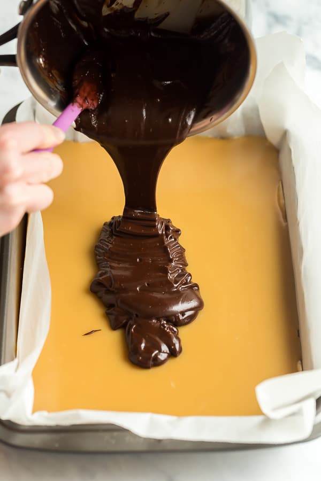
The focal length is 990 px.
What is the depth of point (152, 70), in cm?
84.9
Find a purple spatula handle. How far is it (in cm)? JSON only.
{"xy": [65, 121], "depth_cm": 78.4}
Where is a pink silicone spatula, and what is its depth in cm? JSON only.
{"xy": [76, 107], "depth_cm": 82.3}
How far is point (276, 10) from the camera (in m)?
1.202
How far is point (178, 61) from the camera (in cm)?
84.5
